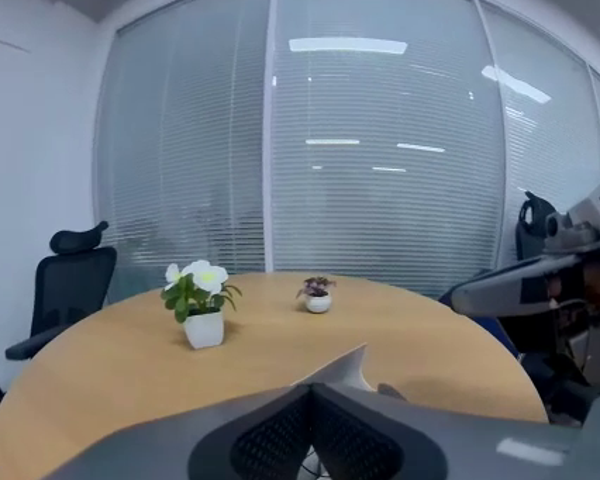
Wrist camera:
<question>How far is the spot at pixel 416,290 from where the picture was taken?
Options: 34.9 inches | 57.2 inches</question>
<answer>34.9 inches</answer>
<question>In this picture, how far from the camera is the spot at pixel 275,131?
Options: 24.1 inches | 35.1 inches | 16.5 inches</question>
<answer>35.1 inches</answer>
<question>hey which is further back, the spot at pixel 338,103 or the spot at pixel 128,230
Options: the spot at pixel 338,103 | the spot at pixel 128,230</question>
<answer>the spot at pixel 128,230</answer>
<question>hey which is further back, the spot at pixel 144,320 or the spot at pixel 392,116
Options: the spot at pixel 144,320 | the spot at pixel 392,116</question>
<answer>the spot at pixel 392,116</answer>
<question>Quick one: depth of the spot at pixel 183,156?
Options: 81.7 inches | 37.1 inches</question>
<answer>37.1 inches</answer>
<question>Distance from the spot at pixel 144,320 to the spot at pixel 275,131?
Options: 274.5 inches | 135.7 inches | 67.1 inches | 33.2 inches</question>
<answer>33.2 inches</answer>
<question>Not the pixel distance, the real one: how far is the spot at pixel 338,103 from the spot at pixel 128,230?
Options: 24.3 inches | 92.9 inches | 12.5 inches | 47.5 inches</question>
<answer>47.5 inches</answer>
